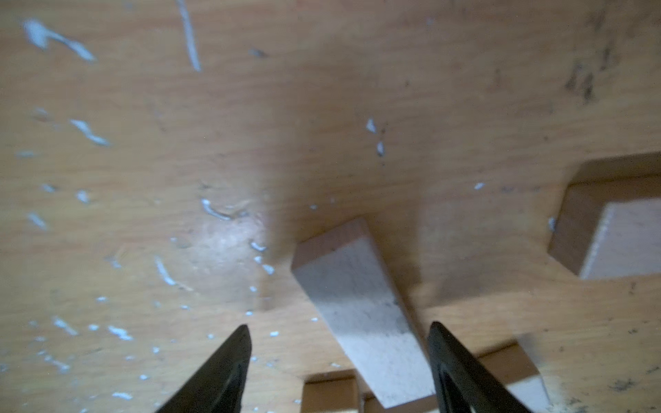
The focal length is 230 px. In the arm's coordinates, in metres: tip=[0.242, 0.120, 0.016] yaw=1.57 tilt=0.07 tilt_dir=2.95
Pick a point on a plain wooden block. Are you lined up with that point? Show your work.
Plain wooden block: at (607, 237)
Spot straight below the gripper: (334, 336)
Error right in the image: about 0.090 m
Error up in the image: about 0.045 m
Image right, in the arm's axes = (cos(yaw), sin(yaw)) = (cos(1.57), sin(1.57)) = (0.001, 1.000)
Image up, in the arm's axes = (-sin(yaw), cos(yaw)) = (-1.000, 0.001)
Move = error right * image right + error up * image up = 0.090 * (0.001, 1.000) + 0.045 * (-1.000, 0.001) = (-0.045, 0.090) m
Goal = tip + move = (0.242, 0.120) + (-0.045, 0.090) = (0.197, 0.210) m
Length of the move = sqrt((-0.045)^2 + 0.090^2) = 0.101 m
Lined up (within 0.02 m)? 0.101 >= 0.02, so no
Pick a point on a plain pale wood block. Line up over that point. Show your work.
Plain pale wood block: at (334, 396)
Spot straight below the gripper: (334, 336)
Error right in the image: about 0.001 m
Error up in the image: about -0.047 m
Image right, in the arm's axes = (cos(yaw), sin(yaw)) = (cos(1.57), sin(1.57)) = (0.001, 1.000)
Image up, in the arm's axes = (-sin(yaw), cos(yaw)) = (-1.000, 0.001)
Move = error right * image right + error up * image up = 0.001 * (0.001, 1.000) + (-0.047) * (-1.000, 0.001) = (0.047, 0.001) m
Goal = tip + move = (0.242, 0.120) + (0.047, 0.001) = (0.289, 0.121) m
Length of the move = sqrt(0.047^2 + 0.001^2) = 0.047 m
Lined up before the move (within 0.02 m)? 0.047 >= 0.02, so no
